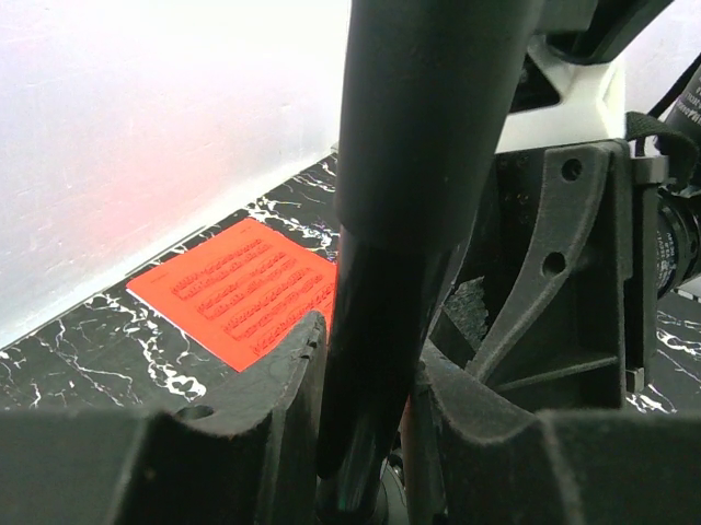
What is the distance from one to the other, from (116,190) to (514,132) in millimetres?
516

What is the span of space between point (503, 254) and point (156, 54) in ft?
1.68

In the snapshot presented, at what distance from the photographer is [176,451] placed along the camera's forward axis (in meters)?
0.04

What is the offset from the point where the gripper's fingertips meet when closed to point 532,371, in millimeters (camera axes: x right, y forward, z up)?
(60, 13, -19)

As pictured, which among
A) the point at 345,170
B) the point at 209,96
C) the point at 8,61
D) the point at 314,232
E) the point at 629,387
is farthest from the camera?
the point at 314,232

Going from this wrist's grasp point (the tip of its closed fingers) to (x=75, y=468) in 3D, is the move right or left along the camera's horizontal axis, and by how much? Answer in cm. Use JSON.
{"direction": "left", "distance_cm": 2.1}

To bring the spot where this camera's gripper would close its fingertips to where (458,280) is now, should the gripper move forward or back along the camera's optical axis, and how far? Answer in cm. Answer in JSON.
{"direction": "forward", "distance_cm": 3.7}

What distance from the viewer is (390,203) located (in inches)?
3.02

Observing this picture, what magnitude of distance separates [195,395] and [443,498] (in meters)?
0.46

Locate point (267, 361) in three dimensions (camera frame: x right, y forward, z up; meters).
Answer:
(-0.017, 0.101, -0.021)

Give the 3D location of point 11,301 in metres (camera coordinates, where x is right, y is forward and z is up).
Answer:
(-0.360, 0.511, -0.041)

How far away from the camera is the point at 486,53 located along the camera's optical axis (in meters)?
0.06

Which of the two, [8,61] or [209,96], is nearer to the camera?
[8,61]

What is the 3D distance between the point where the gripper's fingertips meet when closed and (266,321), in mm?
436

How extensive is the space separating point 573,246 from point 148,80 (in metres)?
0.55

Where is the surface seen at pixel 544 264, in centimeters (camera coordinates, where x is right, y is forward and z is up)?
(6.6, 15.9, -0.1)

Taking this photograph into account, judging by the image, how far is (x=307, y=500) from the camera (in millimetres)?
100

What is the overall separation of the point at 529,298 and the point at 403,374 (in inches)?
2.96

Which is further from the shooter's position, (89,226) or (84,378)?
(89,226)

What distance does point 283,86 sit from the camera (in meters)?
0.76

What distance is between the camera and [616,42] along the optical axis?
0.531 ft

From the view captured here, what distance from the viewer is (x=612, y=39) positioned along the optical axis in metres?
0.16

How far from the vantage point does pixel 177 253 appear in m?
0.65

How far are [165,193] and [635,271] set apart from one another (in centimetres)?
59.2

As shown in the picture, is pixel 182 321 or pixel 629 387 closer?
pixel 629 387

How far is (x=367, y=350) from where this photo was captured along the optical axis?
96mm

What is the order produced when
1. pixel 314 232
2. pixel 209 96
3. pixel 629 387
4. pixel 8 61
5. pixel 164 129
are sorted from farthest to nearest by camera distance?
pixel 314 232 → pixel 209 96 → pixel 164 129 → pixel 8 61 → pixel 629 387
